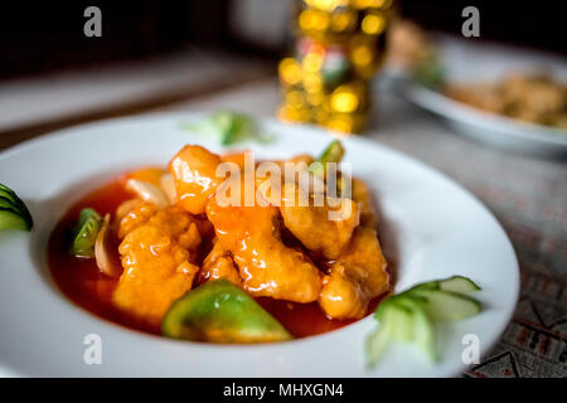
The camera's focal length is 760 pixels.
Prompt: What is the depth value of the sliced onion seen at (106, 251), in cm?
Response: The estimated depth of the sliced onion seen at (106, 251) from the camera is 38.9cm.

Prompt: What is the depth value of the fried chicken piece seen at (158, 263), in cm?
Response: The estimated depth of the fried chicken piece seen at (158, 263) from the camera is 36.7cm.

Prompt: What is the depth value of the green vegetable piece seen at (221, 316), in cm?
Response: The estimated depth of the green vegetable piece seen at (221, 316) from the camera is 33.7cm.

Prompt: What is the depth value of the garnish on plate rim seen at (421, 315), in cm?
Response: The estimated depth of the garnish on plate rim seen at (421, 315) from the camera is 32.0cm.

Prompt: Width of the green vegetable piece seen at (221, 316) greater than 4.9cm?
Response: No.

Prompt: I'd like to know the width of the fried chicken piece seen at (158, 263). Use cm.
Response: The breadth of the fried chicken piece seen at (158, 263) is about 3.8cm.

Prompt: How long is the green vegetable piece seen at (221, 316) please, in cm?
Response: At full length, the green vegetable piece seen at (221, 316) measures close to 5.4cm.

